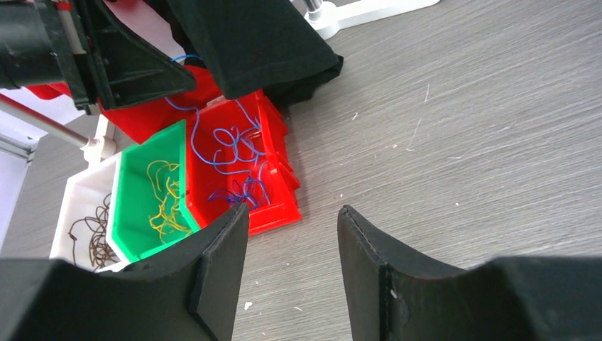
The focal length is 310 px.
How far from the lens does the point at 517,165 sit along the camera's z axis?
1.000ft

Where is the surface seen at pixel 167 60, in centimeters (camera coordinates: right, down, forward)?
(-11.8, -10.3, 27.6)

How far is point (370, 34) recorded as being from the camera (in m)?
0.460

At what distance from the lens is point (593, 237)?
0.259m

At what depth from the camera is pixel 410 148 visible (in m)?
0.359

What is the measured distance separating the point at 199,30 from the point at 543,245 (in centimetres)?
34.6

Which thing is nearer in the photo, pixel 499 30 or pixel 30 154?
pixel 499 30

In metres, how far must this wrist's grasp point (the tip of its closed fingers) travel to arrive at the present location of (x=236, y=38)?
0.167

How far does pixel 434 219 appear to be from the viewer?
317 mm

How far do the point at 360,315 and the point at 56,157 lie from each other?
837 millimetres

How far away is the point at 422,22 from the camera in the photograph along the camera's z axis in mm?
429

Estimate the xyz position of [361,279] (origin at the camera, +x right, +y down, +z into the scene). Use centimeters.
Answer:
(2.0, 3.2, 9.4)

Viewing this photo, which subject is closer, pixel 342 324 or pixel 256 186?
pixel 342 324

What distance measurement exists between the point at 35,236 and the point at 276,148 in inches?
22.42

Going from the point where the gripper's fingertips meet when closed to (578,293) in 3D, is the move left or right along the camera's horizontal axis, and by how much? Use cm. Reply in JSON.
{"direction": "right", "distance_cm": 3.2}

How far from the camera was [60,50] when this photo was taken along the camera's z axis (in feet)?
0.697

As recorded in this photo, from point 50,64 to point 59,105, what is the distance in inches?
24.81

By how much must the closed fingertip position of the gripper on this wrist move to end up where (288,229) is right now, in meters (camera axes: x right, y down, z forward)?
(-0.008, 0.051, 0.231)

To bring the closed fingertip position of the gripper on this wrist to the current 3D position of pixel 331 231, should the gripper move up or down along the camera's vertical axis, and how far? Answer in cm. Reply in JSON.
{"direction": "down", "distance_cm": 4.9}

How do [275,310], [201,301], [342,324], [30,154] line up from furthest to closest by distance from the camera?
1. [30,154]
2. [275,310]
3. [342,324]
4. [201,301]

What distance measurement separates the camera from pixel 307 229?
37.1cm

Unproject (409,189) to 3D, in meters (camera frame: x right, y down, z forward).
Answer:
(0.124, 0.017, 0.340)

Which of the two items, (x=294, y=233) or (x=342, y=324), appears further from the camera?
(x=294, y=233)

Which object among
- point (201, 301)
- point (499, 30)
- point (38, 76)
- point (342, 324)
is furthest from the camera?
point (499, 30)

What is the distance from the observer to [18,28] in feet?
0.677

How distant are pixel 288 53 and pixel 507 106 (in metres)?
0.247

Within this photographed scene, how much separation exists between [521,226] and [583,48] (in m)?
0.212
